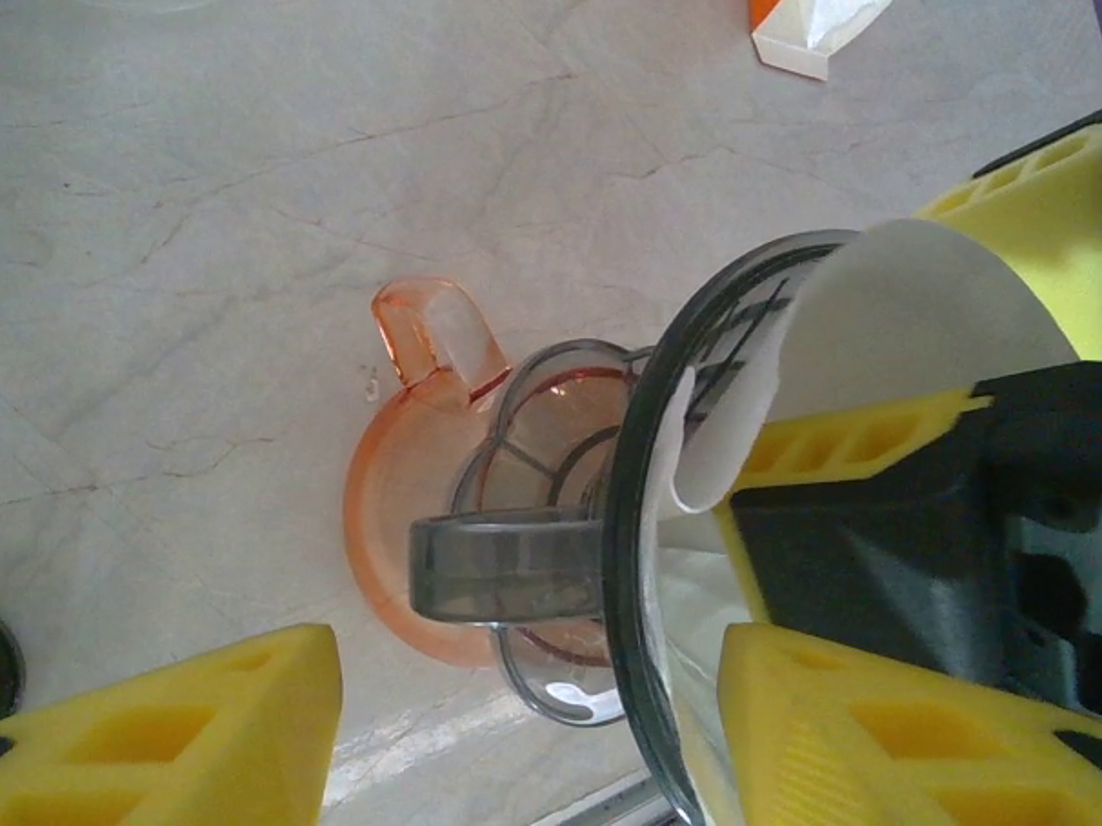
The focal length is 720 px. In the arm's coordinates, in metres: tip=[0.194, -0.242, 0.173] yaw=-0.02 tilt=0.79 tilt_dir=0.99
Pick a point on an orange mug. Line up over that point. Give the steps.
Orange mug: pixel (390, 517)
Spot straight below the gripper: (456, 637)
Error right in the image ≈ 0.030 m (as if seen from straight overhead; perspective puts the point's pixel left of the landing spot)
Error up in the image ≈ 0.022 m
Image right, in the arm's axes = (cos(yaw), sin(yaw)) = (cos(-0.02), sin(-0.02)) = (1.000, -0.020)
Image up, in the arm's axes = (-sin(yaw), cos(yaw)) = (0.020, 1.000)
Move = error right · image right + error up · image up = 0.030 · (1.000, -0.020) + 0.022 · (0.020, 1.000) = (0.030, 0.021) m
Goal = tip + move = (0.194, -0.242) + (0.030, 0.021) = (0.224, -0.221) m
Distance to move = √(0.030² + 0.021²) = 0.037 m
Lined up before the move (within 0.02 m)? 0.037 ≥ 0.02, so no
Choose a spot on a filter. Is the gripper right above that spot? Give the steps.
Filter: pixel (899, 335)
Spot straight below the gripper: (456, 637)
Error right in the image ≈ 0.070 m
Error up in the image ≈ 0.050 m
Image right, in the arm's axes = (cos(yaw), sin(yaw)) = (cos(-0.02), sin(-0.02)) = (1.000, -0.020)
Image up, in the arm's axes = (-sin(yaw), cos(yaw)) = (0.020, 1.000)
Move = error right · image right + error up · image up = 0.070 · (1.000, -0.020) + 0.050 · (0.020, 1.000) = (0.071, 0.049) m
Goal = tip + move = (0.194, -0.242) + (0.071, 0.049) = (0.265, -0.193) m
Distance to move = √(0.071² + 0.049²) = 0.086 m
Lined up (within 0.02 m)? 0.086 ≥ 0.02, so no
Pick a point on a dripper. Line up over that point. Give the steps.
Dripper: pixel (517, 574)
Spot straight below the gripper: (456, 637)
Error right in the image ≈ 0.008 m
Error up in the image ≈ 0.010 m
Image right, in the arm's axes = (cos(yaw), sin(yaw)) = (cos(-0.02), sin(-0.02)) = (1.000, -0.020)
Image up, in the arm's axes = (-sin(yaw), cos(yaw)) = (0.020, 1.000)
Move = error right · image right + error up · image up = 0.008 · (1.000, -0.020) + 0.010 · (0.020, 1.000) = (0.008, 0.010) m
Goal = tip + move = (0.194, -0.242) + (0.008, 0.010) = (0.202, -0.232) m
Distance to move = √(0.008² + 0.010²) = 0.013 m
Lined up before the move (within 0.02 m)? 0.013 < 0.02, so yes
